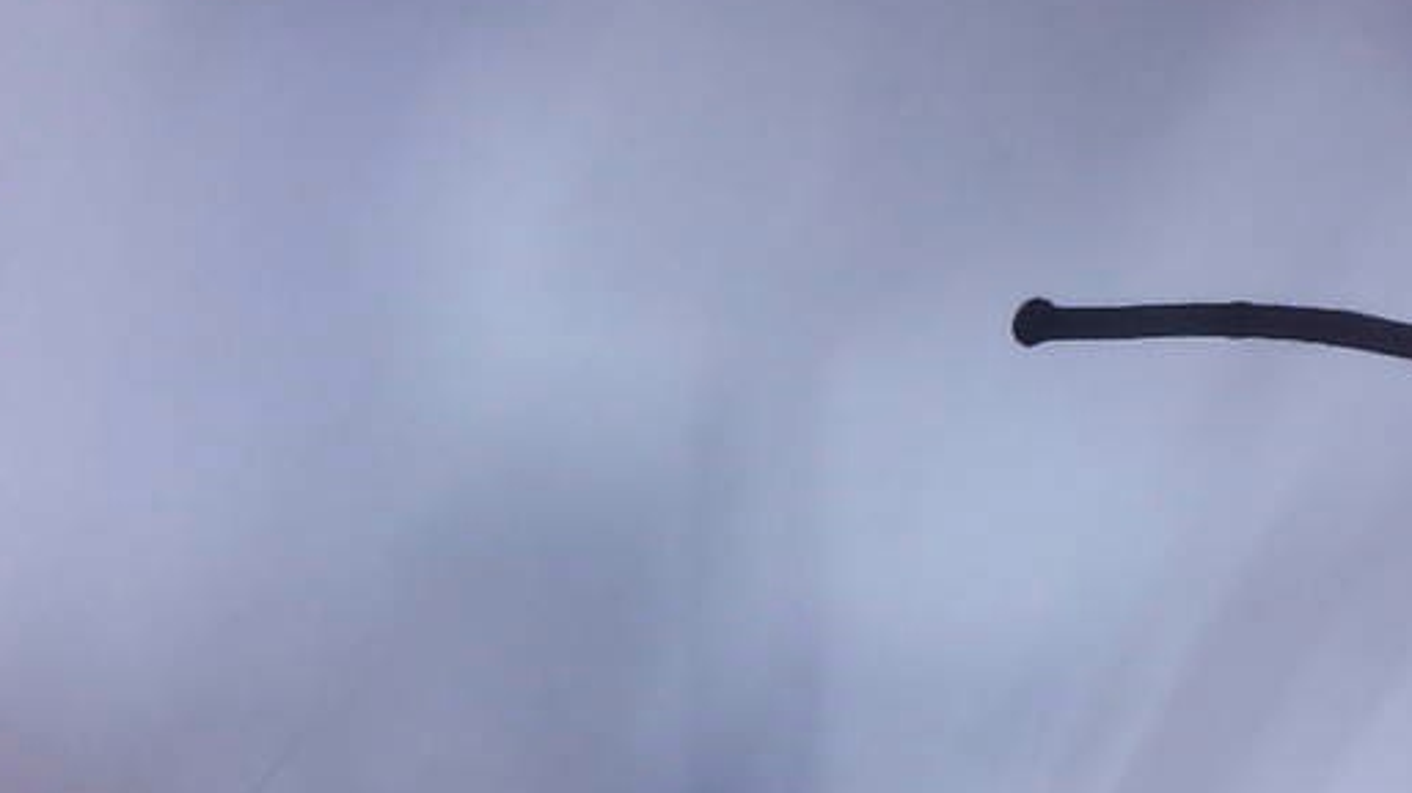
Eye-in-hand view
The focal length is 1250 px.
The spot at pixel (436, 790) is 0 mm above the work surface.
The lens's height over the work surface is 152 mm.
